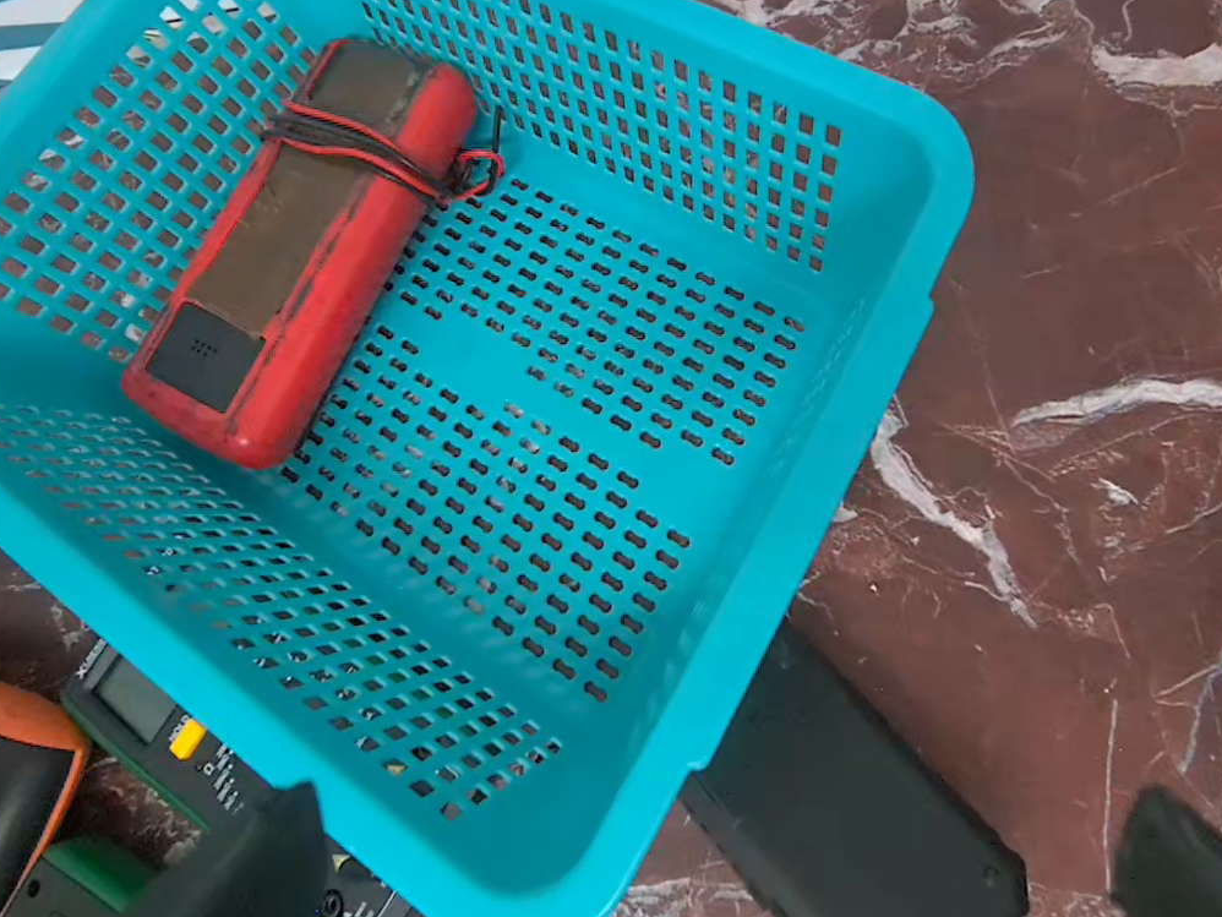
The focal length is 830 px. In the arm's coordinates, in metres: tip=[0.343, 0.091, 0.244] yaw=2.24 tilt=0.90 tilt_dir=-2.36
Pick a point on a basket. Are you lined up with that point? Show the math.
Basket: pixel (461, 617)
Spot straight below the gripper: (790, 790)
Offset right in the picture ≈ -0.134 m
Offset up in the picture ≈ 0.056 m
Picture right, in the arm's axes = (cos(yaw), sin(yaw)) = (cos(2.24), sin(2.24)) = (-0.620, 0.784)
Picture up, in the arm's axes = (-sin(yaw), cos(yaw)) = (-0.784, -0.620)
Move = offset right * picture right + offset up * picture up = -0.134 * (-0.620, 0.784) + 0.056 * (-0.784, -0.620) = (0.039, -0.140) m
New position = tip + move = (0.343, 0.091) + (0.039, -0.140) = (0.382, -0.049) m
Length of the move = sqrt(0.039^2 + (-0.140)^2) = 0.145 m
Lined up (within 0.02 m)? 0.145 >= 0.02, so no
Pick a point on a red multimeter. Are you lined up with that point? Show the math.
Red multimeter: pixel (240, 356)
Spot straight below the gripper: (790, 790)
Offset right in the picture ≈ -0.224 m
Offset up in the picture ≈ 0.149 m
Picture right, in the arm's axes = (cos(yaw), sin(yaw)) = (cos(2.24), sin(2.24)) = (-0.620, 0.784)
Picture up, in the arm's axes = (-sin(yaw), cos(yaw)) = (-0.784, -0.620)
Move = offset right * picture right + offset up * picture up = -0.224 * (-0.620, 0.784) + 0.149 * (-0.784, -0.620) = (0.022, -0.268) m
New position = tip + move = (0.343, 0.091) + (0.022, -0.268) = (0.365, -0.177) m
Length of the move = sqrt(0.022^2 + (-0.268)^2) = 0.269 m
Lined up (within 0.02 m)? 0.269 >= 0.02, so no
